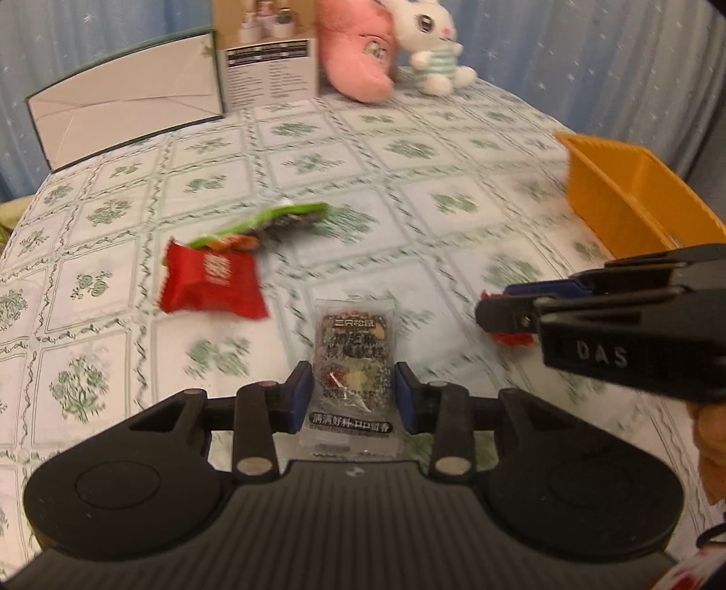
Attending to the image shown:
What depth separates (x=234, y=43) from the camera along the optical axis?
0.324 m

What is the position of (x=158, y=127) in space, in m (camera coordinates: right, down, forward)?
(-0.249, -0.204, 0.345)

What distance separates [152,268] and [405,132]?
0.289 meters

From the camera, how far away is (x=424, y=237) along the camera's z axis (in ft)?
0.790

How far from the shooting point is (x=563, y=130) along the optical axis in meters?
0.417

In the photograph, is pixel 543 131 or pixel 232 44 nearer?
pixel 232 44

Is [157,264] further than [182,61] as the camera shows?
No

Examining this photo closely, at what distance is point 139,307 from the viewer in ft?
0.624

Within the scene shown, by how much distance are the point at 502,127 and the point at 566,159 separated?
9.7 cm

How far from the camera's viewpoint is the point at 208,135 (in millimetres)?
340

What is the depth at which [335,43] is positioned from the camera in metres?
0.383

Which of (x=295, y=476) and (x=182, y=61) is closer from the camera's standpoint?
(x=295, y=476)

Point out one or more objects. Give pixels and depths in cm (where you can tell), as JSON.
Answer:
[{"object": "red packet", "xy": [209, 284], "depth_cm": 17.0}, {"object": "clear nut-bar packet", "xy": [354, 363]}, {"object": "green wrapper", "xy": [268, 220], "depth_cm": 20.5}]

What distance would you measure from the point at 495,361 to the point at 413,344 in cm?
4.9

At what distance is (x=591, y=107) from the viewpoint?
28.56 inches

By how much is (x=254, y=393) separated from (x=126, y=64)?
420mm

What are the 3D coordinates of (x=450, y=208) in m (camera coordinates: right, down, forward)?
(0.078, -0.064, 0.264)

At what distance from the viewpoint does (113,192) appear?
10.62 inches
